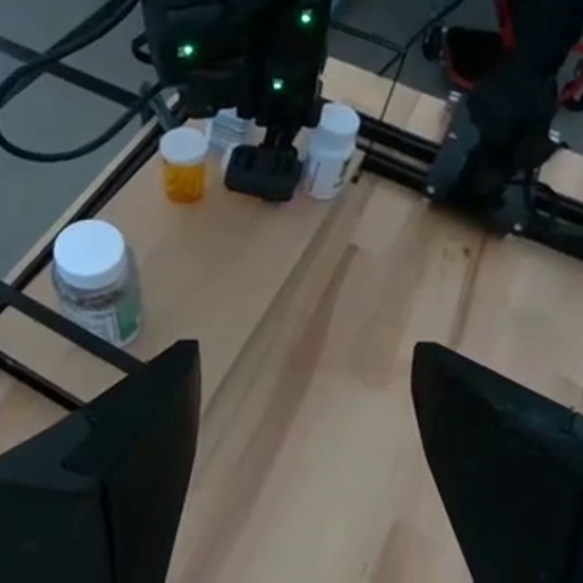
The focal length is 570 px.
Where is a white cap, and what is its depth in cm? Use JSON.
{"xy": [91, 259], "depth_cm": 39.6}
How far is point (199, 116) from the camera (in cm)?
44.7
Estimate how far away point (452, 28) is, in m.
2.219
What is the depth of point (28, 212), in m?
1.651
